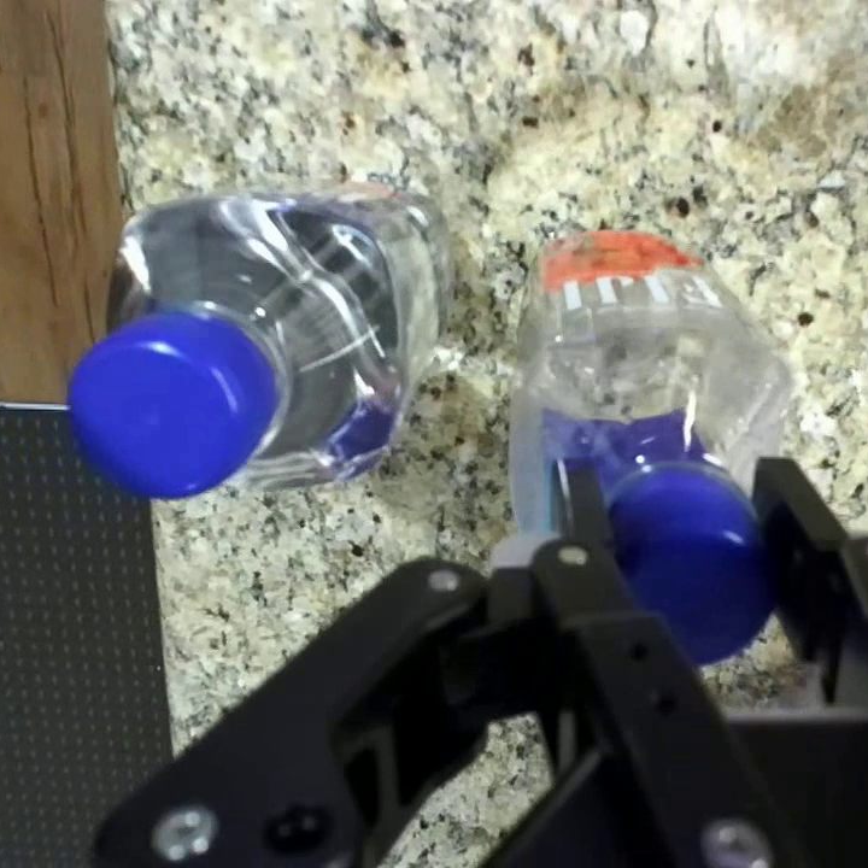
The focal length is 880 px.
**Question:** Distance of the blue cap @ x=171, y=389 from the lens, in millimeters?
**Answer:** 141 millimeters or so.

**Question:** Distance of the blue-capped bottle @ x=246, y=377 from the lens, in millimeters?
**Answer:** 148 millimeters or so.

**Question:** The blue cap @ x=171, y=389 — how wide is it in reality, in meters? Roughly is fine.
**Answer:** That'd be about 0.03 meters.

